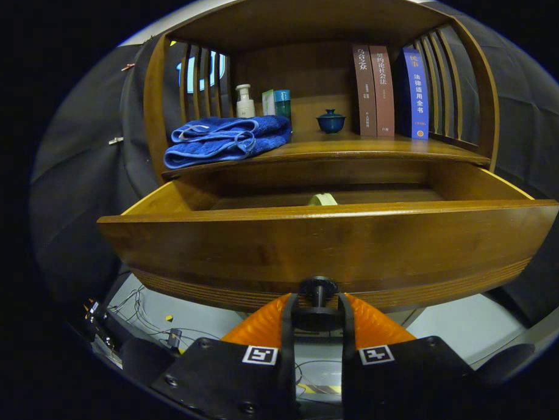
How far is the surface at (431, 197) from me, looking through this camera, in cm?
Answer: 29.4
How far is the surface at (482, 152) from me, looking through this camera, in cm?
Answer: 17.1
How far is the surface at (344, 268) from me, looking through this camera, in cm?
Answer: 12.0
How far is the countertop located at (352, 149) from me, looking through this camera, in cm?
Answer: 23.4
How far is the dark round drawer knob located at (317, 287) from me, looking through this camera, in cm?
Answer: 12.2
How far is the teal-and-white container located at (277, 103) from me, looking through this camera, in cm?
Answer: 41.8
